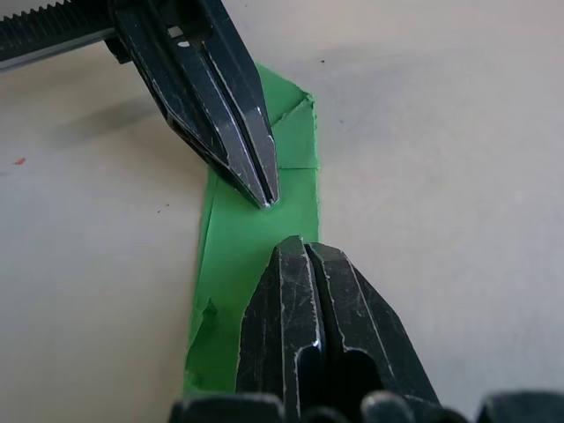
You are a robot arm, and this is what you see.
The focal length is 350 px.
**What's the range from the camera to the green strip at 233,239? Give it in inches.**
Estimated at 4.4 in.

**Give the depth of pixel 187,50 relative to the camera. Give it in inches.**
Looks like 4.1 in.

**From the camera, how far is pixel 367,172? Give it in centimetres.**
I'd say 12.1 cm.

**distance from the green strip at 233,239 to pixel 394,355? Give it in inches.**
~2.5 in

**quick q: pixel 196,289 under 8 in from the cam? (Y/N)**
Y.

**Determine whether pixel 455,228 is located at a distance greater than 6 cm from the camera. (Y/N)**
Y.

